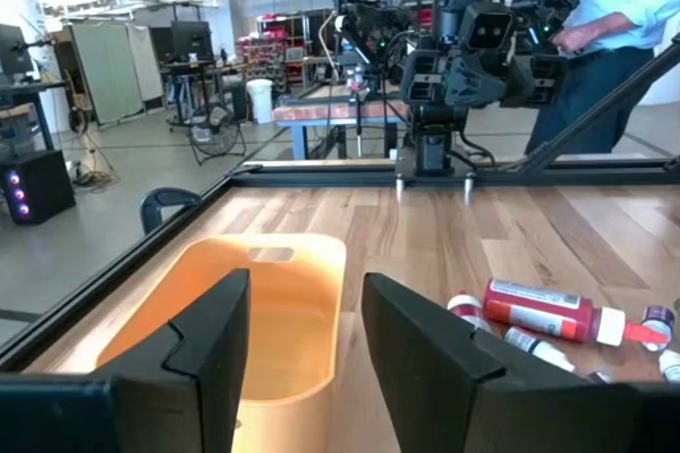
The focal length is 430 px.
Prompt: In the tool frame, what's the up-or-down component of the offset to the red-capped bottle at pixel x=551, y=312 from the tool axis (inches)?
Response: Down: 5.1 inches.

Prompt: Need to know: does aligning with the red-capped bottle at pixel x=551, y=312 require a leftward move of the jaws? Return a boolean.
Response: False

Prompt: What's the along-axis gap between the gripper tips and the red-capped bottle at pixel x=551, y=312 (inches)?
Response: 7.8 inches.

